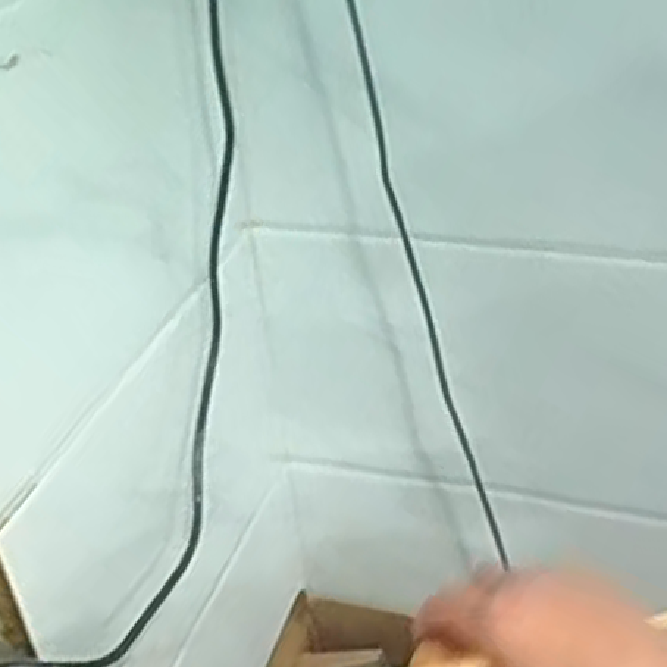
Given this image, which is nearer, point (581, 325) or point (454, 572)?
point (581, 325)

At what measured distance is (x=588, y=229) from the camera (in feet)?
3.320

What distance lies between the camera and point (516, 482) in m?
0.990

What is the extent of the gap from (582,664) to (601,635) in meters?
0.018

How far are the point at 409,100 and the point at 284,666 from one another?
674 mm

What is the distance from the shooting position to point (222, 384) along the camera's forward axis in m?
1.077

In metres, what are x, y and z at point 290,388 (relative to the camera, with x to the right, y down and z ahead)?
(-0.045, 0.057, 1.056)

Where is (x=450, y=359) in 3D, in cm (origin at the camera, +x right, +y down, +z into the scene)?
(10.8, 2.3, 92.5)

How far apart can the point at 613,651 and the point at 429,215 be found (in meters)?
0.699

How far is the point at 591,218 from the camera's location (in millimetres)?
1001

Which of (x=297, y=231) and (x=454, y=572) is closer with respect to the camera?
(x=297, y=231)

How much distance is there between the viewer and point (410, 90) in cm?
98.3

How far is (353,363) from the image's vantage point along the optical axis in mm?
1011

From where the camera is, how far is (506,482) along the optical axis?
99.1 centimetres

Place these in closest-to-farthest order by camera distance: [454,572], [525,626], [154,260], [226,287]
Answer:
[525,626], [154,260], [226,287], [454,572]

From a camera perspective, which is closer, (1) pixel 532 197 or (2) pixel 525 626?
(2) pixel 525 626

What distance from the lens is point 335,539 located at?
115.3 cm

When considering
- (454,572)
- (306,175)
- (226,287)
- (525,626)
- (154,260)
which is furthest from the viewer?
(454,572)

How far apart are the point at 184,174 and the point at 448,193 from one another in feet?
1.136

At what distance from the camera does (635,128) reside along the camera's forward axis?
0.890 metres

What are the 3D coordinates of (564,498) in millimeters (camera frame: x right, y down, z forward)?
(226, 161, 985)

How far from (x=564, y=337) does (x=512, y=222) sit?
21.8cm

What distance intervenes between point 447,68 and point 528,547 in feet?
1.591
